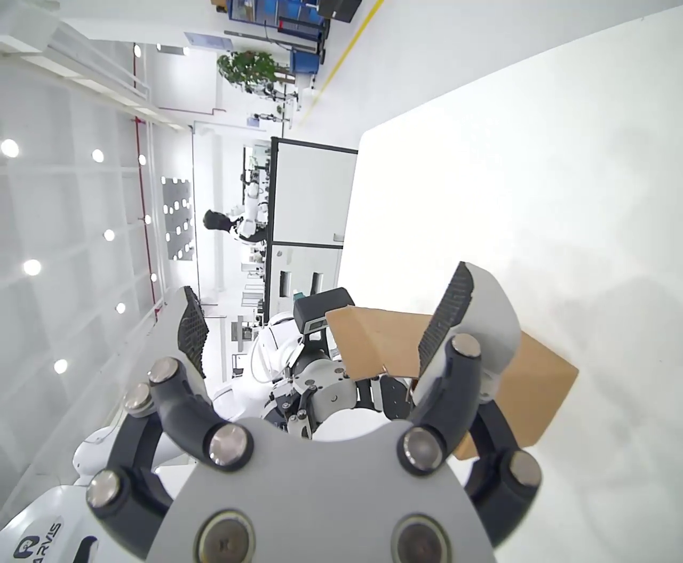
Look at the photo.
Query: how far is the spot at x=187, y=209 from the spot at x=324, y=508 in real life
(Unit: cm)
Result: 722.2 cm
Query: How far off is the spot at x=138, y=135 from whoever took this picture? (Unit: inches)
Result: 218.7 in
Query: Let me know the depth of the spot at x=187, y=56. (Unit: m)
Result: 5.058 m
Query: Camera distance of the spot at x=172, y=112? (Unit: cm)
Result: 545.3 cm
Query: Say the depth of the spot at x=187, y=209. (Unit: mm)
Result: 6144 mm
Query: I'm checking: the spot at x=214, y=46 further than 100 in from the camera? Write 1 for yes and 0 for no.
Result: 1
